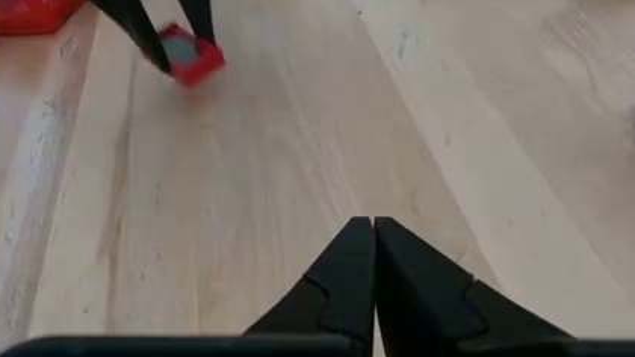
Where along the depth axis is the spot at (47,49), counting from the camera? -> Approx. 46.2 cm
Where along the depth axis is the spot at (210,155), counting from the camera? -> Approx. 31.6 cm
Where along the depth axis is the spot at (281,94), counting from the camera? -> Approx. 34.0 cm
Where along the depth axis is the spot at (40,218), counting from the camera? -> Approx. 31.4 cm
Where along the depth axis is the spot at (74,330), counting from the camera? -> Approx. 25.4 cm
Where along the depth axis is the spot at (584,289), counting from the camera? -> Approx. 20.9 cm
